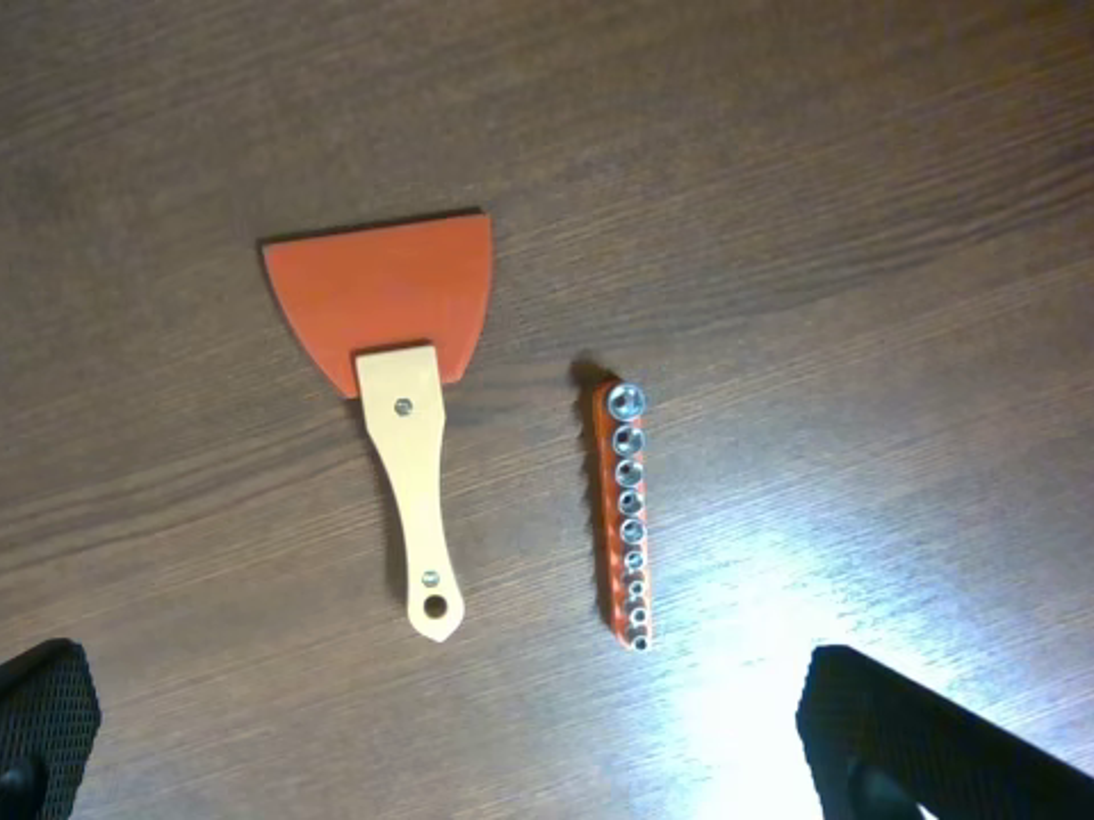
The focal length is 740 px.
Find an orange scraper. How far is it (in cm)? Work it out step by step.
Pixel: (384, 288)
Endpoints: (375, 229), (433, 639)
Apparent span = √((433 − 375)² + (639 − 229)²) = 414 px
Physical span ≈ 18.1 cm
Distance = focal length × physical span ÷ apparent span = 740 × 18.1 ÷ 414 = 32.4 cm
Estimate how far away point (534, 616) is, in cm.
34.2
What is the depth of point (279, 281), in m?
0.317
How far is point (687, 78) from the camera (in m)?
0.325
